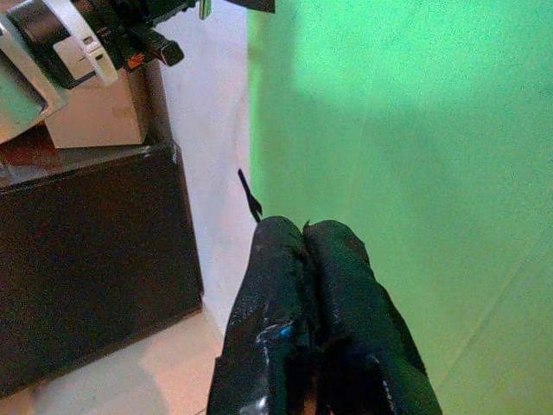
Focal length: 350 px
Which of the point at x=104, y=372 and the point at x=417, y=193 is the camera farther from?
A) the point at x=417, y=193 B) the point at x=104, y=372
B

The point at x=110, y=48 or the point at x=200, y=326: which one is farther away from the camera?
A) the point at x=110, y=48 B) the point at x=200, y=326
B

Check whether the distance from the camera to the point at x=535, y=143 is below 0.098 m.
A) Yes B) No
B

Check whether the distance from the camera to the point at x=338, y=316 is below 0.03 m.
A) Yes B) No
B

